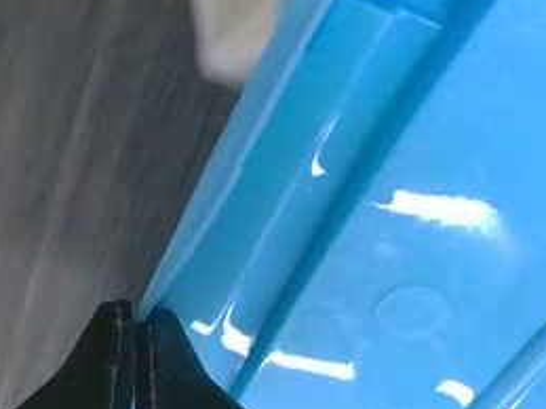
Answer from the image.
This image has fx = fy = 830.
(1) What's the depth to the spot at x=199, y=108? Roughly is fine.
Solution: 6 inches
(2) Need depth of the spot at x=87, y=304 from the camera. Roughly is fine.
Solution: 7 inches
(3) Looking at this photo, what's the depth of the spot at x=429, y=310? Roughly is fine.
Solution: 6 inches
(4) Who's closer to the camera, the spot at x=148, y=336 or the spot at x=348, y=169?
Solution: the spot at x=148, y=336
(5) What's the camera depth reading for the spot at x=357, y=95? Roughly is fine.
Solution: 5 inches
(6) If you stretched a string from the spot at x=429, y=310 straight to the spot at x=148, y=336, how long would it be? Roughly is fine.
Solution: 2 inches
